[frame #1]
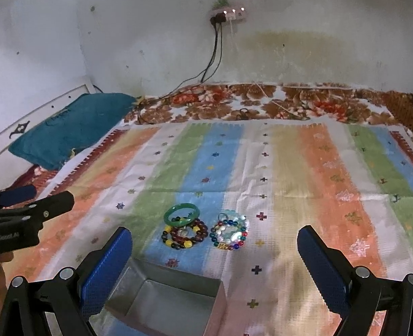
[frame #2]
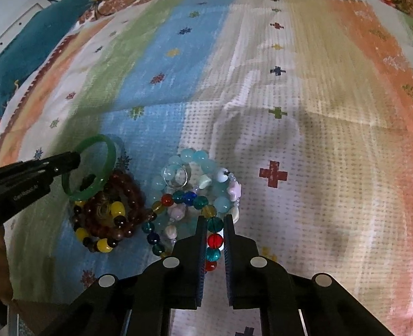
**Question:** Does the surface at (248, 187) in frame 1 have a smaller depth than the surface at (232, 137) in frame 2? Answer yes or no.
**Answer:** No

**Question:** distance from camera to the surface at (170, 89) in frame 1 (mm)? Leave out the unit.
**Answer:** 1086

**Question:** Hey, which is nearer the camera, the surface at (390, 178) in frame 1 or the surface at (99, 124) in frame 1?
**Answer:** surface at (390, 178) in frame 1

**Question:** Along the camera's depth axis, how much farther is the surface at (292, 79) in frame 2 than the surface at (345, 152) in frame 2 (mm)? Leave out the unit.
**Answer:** 43

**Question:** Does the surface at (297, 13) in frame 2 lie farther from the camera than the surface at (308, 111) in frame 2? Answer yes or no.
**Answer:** Yes

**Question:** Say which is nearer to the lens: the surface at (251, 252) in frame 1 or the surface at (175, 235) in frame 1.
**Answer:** surface at (251, 252) in frame 1

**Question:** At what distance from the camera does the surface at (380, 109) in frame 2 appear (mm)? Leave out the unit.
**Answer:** 144

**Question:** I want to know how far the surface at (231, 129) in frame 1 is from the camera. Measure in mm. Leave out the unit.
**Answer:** 721

